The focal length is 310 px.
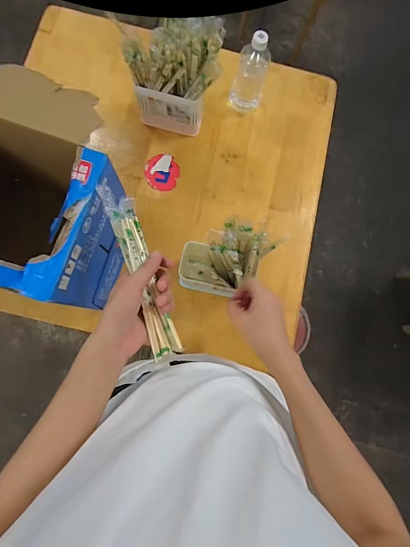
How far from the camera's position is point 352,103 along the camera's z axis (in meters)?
1.660

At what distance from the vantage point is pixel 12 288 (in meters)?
0.403

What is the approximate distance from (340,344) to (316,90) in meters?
1.070

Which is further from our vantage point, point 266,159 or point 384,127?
point 384,127

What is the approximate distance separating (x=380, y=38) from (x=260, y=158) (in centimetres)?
141.8

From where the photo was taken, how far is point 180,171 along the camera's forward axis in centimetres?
75.1

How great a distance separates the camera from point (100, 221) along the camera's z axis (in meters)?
0.497

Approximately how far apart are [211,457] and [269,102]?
80.5cm

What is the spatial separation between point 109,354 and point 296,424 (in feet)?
0.858

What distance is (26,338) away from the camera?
4.504ft

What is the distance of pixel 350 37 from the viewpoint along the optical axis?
5.335 feet

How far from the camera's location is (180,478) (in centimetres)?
23.5

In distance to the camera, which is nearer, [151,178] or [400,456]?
[151,178]

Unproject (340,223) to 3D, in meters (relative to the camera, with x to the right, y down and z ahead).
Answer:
(0.617, -0.230, 1.436)

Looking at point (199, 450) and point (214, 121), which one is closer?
point (199, 450)

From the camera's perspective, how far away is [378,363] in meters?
1.447

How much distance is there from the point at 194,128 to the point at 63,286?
50.2cm

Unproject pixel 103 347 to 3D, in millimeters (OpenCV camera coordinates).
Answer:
(-123, 90, 380)

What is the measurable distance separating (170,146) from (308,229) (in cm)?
38.9

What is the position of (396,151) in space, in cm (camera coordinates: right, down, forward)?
(94.5, -60.0, 154.9)

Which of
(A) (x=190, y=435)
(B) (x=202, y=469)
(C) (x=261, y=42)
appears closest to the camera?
(B) (x=202, y=469)

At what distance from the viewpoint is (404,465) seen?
4.412ft

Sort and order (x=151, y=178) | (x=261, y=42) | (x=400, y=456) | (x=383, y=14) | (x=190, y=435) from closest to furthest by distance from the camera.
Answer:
(x=190, y=435), (x=261, y=42), (x=151, y=178), (x=400, y=456), (x=383, y=14)
